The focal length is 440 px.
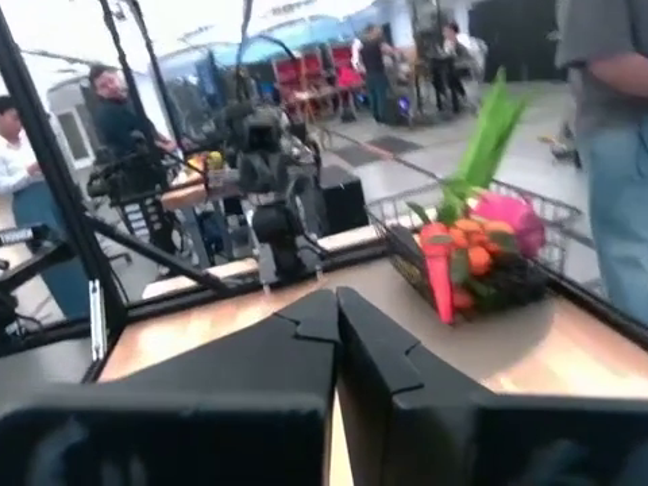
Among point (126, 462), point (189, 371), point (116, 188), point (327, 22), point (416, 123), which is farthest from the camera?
point (416, 123)

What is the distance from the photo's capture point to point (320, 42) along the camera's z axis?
542.1cm

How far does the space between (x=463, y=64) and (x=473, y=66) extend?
4.84 inches

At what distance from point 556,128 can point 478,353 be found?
515.7cm

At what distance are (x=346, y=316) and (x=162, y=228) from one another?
216.7cm

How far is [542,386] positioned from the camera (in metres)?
0.48

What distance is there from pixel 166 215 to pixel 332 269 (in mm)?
1432

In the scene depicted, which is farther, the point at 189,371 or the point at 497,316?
the point at 497,316

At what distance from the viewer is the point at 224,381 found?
0.06 meters

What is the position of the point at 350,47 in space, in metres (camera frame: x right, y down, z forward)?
(0.313, -2.432, 5.492)

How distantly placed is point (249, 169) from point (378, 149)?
511.7 cm

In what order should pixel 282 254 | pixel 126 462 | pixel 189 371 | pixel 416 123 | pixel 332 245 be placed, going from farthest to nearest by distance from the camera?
1. pixel 416 123
2. pixel 332 245
3. pixel 282 254
4. pixel 189 371
5. pixel 126 462

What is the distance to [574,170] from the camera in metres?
3.77

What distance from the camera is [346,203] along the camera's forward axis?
2.63 meters

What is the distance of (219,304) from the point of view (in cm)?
84.5

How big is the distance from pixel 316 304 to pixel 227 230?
124.51 inches

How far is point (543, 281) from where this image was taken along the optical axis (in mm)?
634

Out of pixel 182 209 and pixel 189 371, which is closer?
pixel 189 371

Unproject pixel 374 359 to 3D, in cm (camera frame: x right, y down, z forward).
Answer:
(0.8, 1.9, 7.1)

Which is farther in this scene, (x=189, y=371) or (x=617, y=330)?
(x=617, y=330)

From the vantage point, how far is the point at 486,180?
2.482 ft

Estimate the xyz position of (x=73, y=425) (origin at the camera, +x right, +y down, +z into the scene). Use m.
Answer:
(-0.020, 0.015, 0.033)

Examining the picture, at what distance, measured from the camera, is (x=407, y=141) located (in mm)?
5824
